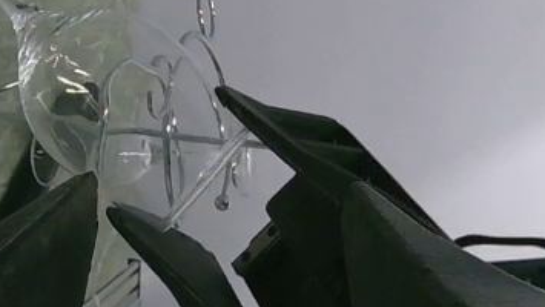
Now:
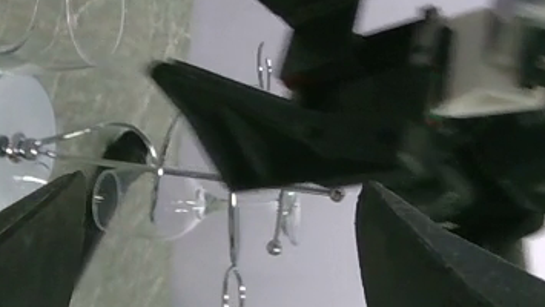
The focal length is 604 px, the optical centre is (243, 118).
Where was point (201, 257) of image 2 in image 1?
hidden
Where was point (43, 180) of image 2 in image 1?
out of view
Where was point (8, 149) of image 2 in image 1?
out of view
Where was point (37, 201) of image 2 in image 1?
on the gripper
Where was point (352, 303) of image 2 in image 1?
hidden
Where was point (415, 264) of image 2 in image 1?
on the gripper
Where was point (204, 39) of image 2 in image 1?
out of view
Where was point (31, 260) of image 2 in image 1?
on the gripper
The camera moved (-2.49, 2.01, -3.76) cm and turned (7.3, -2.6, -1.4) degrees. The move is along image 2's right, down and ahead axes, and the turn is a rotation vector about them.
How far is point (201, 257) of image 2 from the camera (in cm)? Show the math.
Same point in image 1: hidden, so can't triangulate
Depth ≈ 103.0 cm
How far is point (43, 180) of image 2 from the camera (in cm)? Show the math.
Same point in image 1: out of view, so can't triangulate
Depth ≈ 58.6 cm
